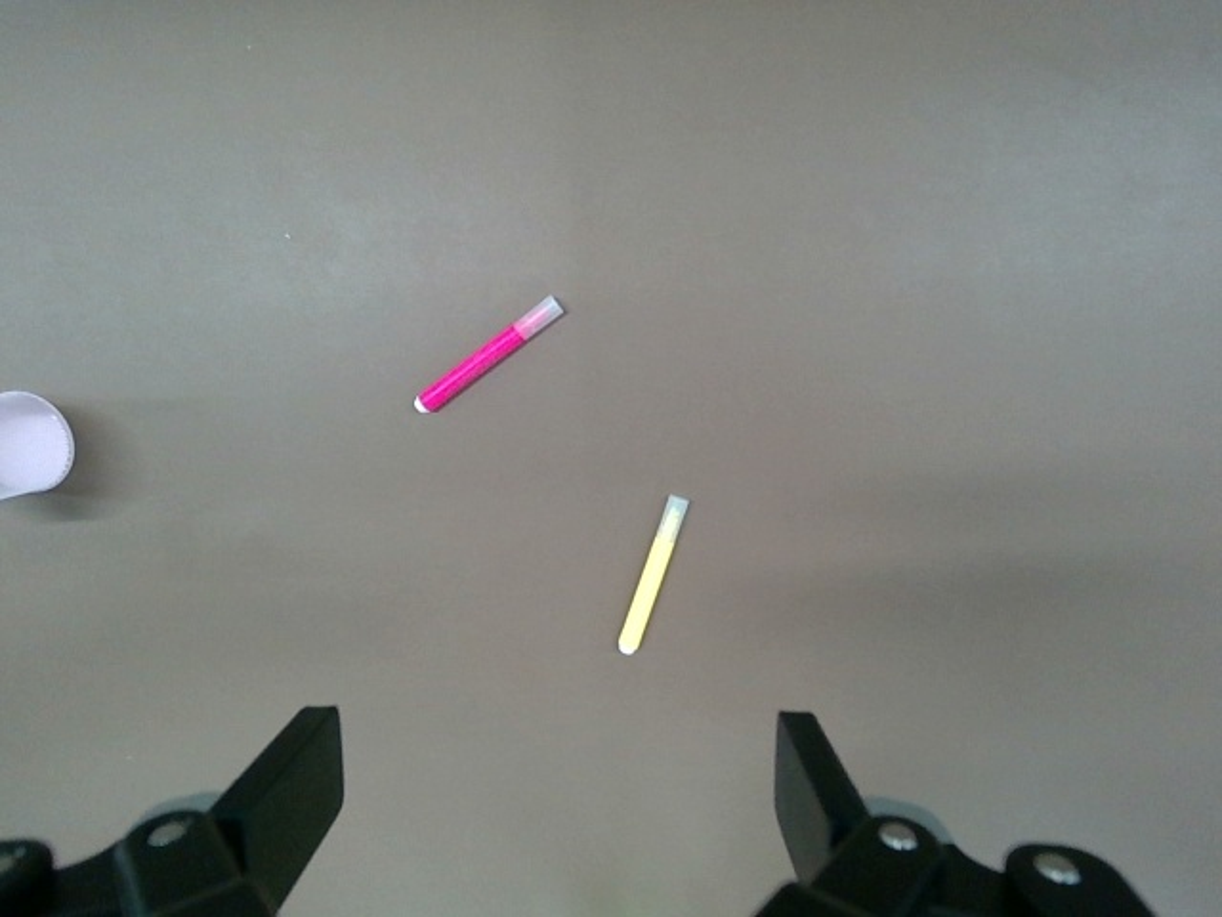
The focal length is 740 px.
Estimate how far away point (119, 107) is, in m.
0.55
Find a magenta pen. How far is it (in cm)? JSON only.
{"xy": [489, 356], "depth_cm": 55.6}
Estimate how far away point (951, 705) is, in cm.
58.9
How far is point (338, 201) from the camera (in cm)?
55.0
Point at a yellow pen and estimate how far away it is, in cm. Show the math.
Pixel: (652, 574)
Edge pixels: (624, 654), (680, 497)
Size in the image = sqrt((680 - 624)^2 + (654 - 497)^2) = 167 px
Physical size: about 13.3 cm
Distance from the camera = focal length * physical size / size in the image = 740 * 13.3 / 167 = 58.9 cm
